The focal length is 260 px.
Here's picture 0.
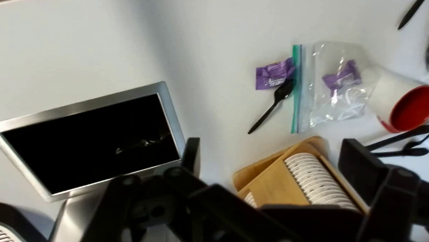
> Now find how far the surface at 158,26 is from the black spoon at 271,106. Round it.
0.25m or so.
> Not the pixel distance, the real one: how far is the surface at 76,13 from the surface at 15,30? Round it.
It's about 0.08m.
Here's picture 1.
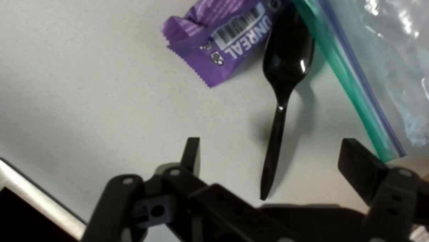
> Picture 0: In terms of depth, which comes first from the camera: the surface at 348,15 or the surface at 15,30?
The surface at 15,30.
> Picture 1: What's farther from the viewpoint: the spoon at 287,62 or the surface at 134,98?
The surface at 134,98.
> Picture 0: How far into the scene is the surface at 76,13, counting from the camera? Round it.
Somewhere near 0.35m.
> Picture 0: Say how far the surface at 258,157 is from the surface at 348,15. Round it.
Best guess: 0.32m.
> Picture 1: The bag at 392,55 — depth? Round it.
Approximately 0.15m.
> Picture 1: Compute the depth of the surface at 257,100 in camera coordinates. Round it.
About 0.17m.
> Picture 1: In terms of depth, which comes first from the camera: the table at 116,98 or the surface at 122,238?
Closer: the surface at 122,238
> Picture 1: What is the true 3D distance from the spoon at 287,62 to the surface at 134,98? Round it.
Estimated: 0.10m.
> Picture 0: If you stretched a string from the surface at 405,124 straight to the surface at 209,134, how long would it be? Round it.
Just about 0.35m.
